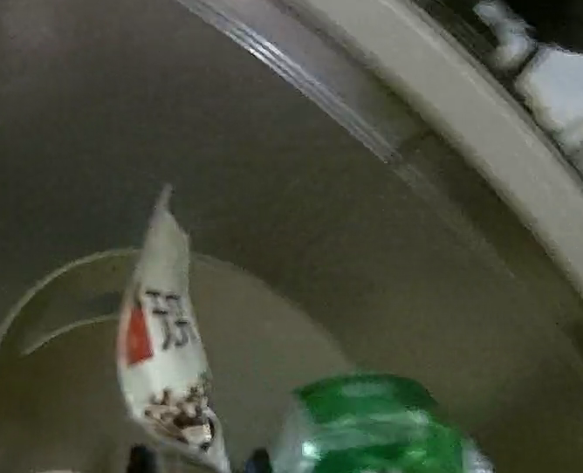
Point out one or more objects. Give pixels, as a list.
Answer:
- white crinkled plastic snack wrapper (168, 350)
- crushed green plastic bottle (364, 455)

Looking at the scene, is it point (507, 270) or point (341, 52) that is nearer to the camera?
point (341, 52)

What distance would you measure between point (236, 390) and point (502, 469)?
292 millimetres

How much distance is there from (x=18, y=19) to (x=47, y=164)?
12.2 centimetres

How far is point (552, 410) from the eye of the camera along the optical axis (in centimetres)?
39.9

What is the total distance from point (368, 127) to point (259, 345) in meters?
0.16

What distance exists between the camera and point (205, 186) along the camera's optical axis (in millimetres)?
384

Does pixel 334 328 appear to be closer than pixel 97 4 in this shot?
No

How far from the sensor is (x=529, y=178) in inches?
12.67

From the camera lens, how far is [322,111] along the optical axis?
345mm

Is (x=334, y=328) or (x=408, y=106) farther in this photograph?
(x=334, y=328)

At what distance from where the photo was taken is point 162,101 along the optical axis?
0.36 m

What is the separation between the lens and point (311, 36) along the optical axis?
0.33 meters

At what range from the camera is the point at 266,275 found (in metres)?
0.40

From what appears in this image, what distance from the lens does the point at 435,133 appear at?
33.7 centimetres

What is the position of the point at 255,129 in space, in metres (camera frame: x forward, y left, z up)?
(0.360, 0.023, 0.072)

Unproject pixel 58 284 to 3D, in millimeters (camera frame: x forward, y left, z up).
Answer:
(204, 94, -17)

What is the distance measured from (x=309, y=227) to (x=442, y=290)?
106 millimetres
